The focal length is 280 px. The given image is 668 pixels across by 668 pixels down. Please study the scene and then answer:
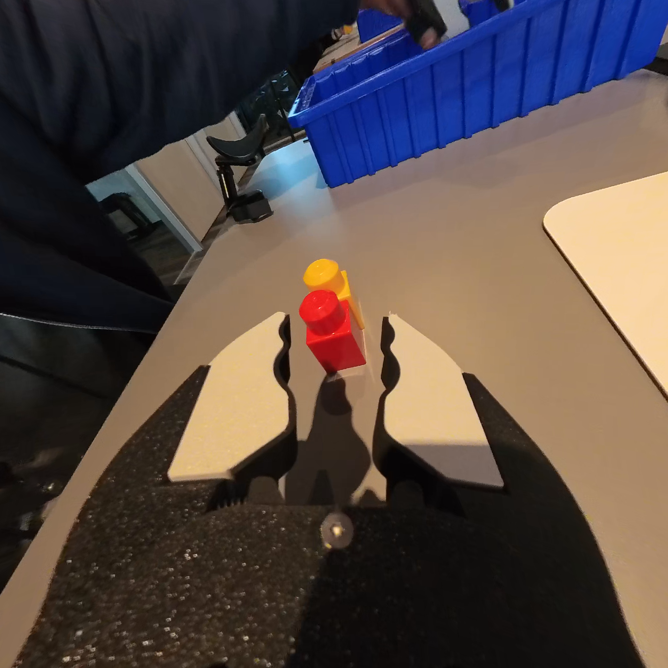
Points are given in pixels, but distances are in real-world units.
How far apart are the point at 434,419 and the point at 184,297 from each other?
1.254 ft

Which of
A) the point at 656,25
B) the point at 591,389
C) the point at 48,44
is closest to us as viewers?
the point at 591,389

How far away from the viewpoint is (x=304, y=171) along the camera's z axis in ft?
1.68

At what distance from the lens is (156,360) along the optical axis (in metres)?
0.31

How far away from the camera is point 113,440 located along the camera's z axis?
0.821 feet

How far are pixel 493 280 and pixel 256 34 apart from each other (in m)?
0.35

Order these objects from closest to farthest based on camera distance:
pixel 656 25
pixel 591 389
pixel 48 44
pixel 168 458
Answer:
pixel 168 458 → pixel 591 389 → pixel 48 44 → pixel 656 25

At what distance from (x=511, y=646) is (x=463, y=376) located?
6.3 cm

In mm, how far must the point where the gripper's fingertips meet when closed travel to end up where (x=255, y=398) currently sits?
73

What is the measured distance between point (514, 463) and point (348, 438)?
0.12 m

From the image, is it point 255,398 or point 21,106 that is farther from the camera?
point 21,106

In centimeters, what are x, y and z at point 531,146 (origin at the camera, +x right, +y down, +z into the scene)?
(20.9, -19.8, 29.7)

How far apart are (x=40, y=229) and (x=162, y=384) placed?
20.3 centimetres

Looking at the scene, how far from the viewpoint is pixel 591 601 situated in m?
0.05

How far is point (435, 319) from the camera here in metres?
0.21

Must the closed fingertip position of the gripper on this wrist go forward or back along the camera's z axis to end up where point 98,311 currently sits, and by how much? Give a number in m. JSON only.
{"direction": "forward", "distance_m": 0.171}

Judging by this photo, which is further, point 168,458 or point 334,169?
point 334,169

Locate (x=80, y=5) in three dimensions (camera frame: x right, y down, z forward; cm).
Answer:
(-23.0, -29.8, 25.5)

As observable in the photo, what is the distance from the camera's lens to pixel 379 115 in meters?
0.34

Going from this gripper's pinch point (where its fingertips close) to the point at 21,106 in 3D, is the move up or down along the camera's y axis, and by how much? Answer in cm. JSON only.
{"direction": "up", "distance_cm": 20.6}

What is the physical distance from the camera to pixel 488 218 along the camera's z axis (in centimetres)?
25.2

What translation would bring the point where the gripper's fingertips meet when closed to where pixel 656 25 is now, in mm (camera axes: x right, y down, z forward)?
(327, -305, 140)

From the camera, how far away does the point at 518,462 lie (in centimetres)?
6.6

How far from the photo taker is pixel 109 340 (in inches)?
13.00

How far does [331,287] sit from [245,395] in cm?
12.7

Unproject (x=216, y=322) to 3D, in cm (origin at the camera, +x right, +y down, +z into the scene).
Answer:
(-13.0, -1.2, 30.9)

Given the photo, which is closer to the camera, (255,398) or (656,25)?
(255,398)
